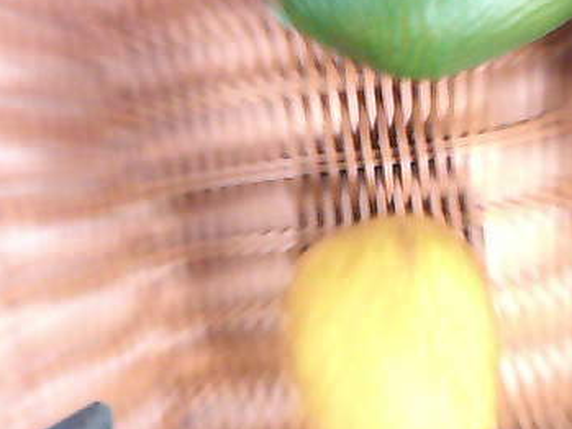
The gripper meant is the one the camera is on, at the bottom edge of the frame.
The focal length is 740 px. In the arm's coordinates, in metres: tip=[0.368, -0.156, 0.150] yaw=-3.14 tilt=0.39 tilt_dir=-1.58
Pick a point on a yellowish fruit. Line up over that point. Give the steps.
Yellowish fruit: at (395, 356)
Where the gripper would land: (378, 365)
Error right in the image ≈ 0.005 m
Error up in the image ≈ 0.002 m
Image right, in the arm's axes = (cos(yaw), sin(yaw)) = (cos(-3.14), sin(-3.14)) = (-1.000, -0.002)
Image up, in the arm's axes = (-sin(yaw), cos(yaw)) = (0.002, -1.000)
Move = error right × image right + error up × image up = 0.005 × (-1.000, -0.002) + 0.002 × (0.002, -1.000) = (-0.005, -0.002) m
New position = tip + move = (0.368, -0.156) + (-0.005, -0.002) = (0.363, -0.158) m
Length of the move = √((-0.005)² + (-0.002)²) = 0.005 m
Lined up before the move (within 0.02 m)? 0.005 < 0.02, so yes
